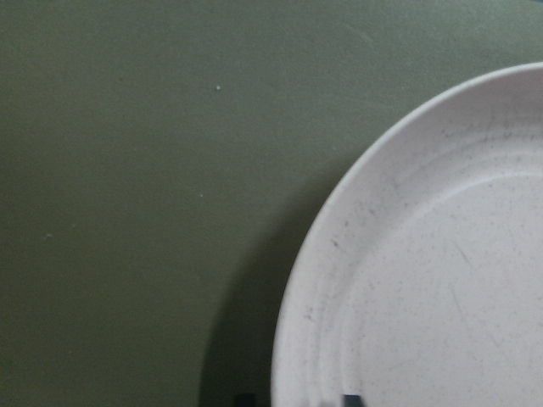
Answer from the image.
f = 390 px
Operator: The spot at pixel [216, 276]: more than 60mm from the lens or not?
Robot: yep
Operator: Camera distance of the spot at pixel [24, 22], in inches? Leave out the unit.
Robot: 6.0
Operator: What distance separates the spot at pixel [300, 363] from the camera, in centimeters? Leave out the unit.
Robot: 14.2
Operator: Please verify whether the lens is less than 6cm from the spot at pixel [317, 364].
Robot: nope
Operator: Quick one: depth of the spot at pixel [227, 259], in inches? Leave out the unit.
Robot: 6.3
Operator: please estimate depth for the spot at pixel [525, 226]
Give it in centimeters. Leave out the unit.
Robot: 16.7
